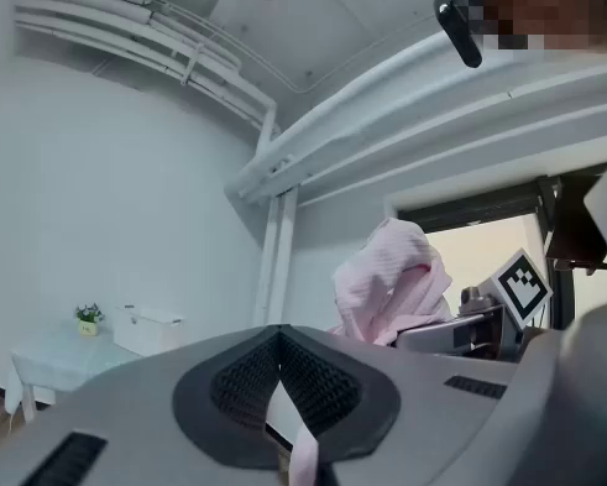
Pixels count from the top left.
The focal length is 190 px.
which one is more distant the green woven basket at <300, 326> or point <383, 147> green woven basket not found
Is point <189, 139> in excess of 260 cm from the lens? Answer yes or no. no
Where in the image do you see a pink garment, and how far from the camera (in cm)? <387, 283>, 19 cm
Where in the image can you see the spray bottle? no spray bottle visible
